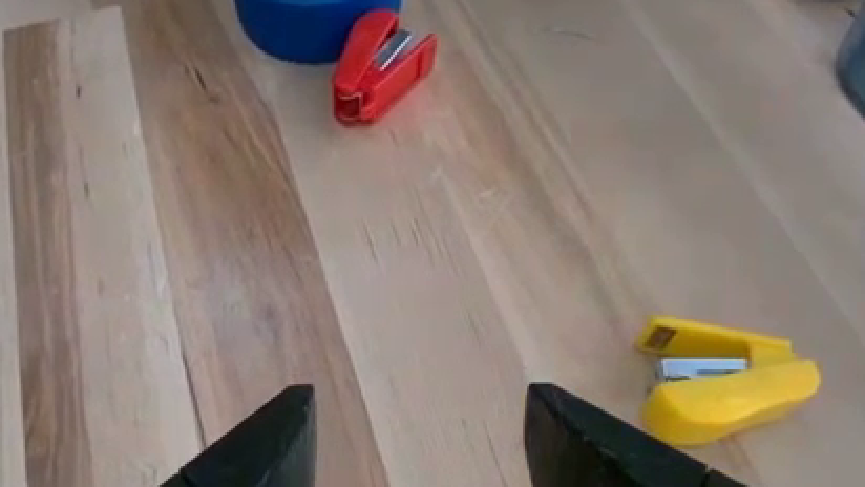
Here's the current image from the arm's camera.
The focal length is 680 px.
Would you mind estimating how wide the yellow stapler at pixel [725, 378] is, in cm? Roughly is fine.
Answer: ~3 centimetres
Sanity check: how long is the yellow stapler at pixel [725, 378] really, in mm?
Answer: ~38 millimetres
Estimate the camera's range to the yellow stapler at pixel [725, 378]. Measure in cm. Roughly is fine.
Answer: ~16 centimetres
